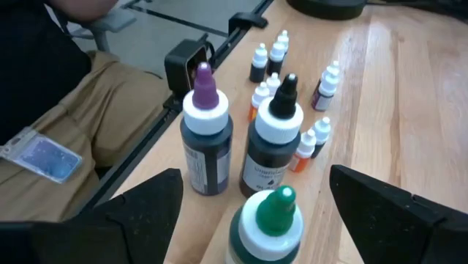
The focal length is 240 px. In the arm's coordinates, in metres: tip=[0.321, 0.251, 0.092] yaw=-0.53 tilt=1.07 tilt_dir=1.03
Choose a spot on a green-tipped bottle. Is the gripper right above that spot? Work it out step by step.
Green-tipped bottle: at (267, 221)
Going straight down, the gripper lands at: (246, 241)
Offset right in the picture ≈ 0.001 m
Offset up in the picture ≈ -0.022 m, after correcting for the viewing angle (in raw pixels, the point is above the landing spot)
Picture right, in the arm's axes = (cos(yaw), sin(yaw)) = (cos(-0.53), sin(-0.53)) = (0.863, -0.506)
Picture up, in the arm's axes = (-sin(yaw), cos(yaw)) = (0.506, 0.863)
Move = offset right * picture right + offset up * picture up = 0.001 * (0.863, -0.506) + (-0.022) * (0.506, 0.863) = (-0.010, -0.019) m
Target = tip + move = (0.321, 0.251) + (-0.010, -0.019) = (0.311, 0.232) m
Distance to move = sqrt((-0.010)^2 + (-0.019)^2) = 0.021 m
Lined up (within 0.02 m)? 0.021 >= 0.02, so no
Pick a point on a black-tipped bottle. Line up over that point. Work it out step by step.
Black-tipped bottle: at (274, 139)
Going straight down, the gripper lands at: (246, 241)
Offset right in the picture ≈ 0.013 m
Offset up in the picture ≈ 0.033 m
Picture right, in the arm's axes = (cos(yaw), sin(yaw)) = (cos(-0.53), sin(-0.53)) = (0.863, -0.506)
Picture up, in the arm's axes = (-sin(yaw), cos(yaw)) = (0.506, 0.863)
Move = offset right * picture right + offset up * picture up = 0.013 * (0.863, -0.506) + 0.033 * (0.506, 0.863) = (0.028, 0.022) m
Target = tip + move = (0.321, 0.251) + (0.028, 0.022) = (0.349, 0.273) m
Distance to move = sqrt(0.028^2 + 0.022^2) = 0.036 m
Lined up to begin with (within 0.02 m)? 0.036 >= 0.02, so no
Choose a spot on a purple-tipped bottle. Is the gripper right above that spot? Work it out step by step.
Purple-tipped bottle: at (205, 139)
Going straight down, the gripper lands at: (246, 241)
Offset right in the picture ≈ -0.028 m
Offset up in the picture ≈ 0.037 m
Picture right, in the arm's axes = (cos(yaw), sin(yaw)) = (cos(-0.53), sin(-0.53)) = (0.863, -0.506)
Picture up, in the arm's axes = (-sin(yaw), cos(yaw)) = (0.506, 0.863)
Move = offset right * picture right + offset up * picture up = -0.028 * (0.863, -0.506) + 0.037 * (0.506, 0.863) = (-0.005, 0.046) m
Target = tip + move = (0.321, 0.251) + (-0.005, 0.046) = (0.316, 0.297) m
Distance to move = sqrt((-0.005)^2 + 0.046^2) = 0.046 m
Lined up (within 0.02 m)? 0.046 >= 0.02, so no
